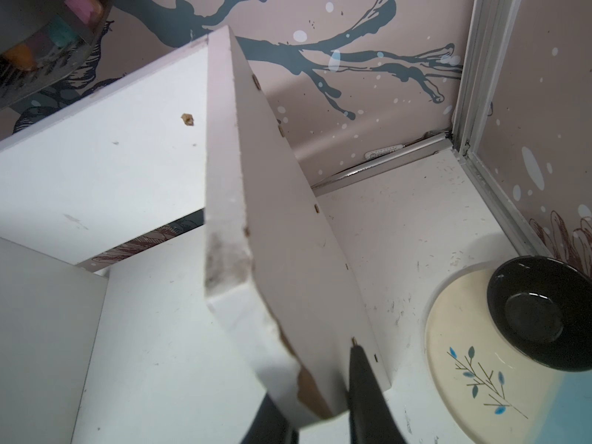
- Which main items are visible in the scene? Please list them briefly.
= White panels, bowl, plate, patterned walls
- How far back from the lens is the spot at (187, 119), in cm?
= 13.6
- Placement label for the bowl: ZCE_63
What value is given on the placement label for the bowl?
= ZCE_63
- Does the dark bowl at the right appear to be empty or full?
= Empty
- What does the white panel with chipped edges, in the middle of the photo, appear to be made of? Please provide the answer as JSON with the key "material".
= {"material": "coated wood or particleboard"}
